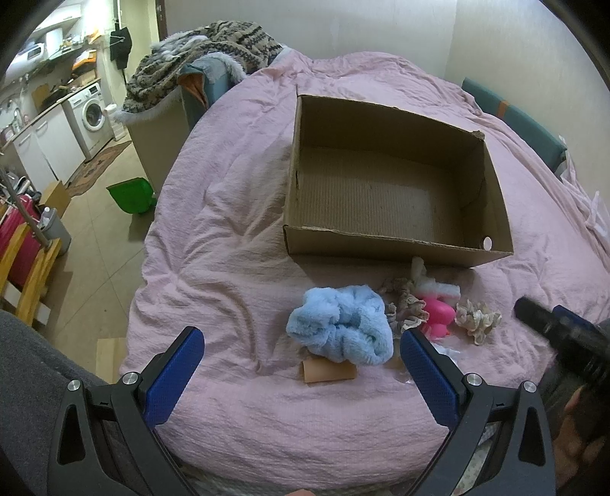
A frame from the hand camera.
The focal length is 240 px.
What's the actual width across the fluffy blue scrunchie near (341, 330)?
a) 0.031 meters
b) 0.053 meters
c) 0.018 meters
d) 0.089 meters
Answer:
d
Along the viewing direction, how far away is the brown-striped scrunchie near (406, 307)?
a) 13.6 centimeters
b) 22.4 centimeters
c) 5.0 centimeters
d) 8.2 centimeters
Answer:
b
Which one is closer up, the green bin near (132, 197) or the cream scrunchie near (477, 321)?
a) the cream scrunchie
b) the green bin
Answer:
a
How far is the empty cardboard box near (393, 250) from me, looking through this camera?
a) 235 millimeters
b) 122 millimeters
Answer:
a
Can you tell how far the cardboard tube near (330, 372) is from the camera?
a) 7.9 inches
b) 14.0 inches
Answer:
a
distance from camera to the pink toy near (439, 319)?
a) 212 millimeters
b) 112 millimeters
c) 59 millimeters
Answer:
a
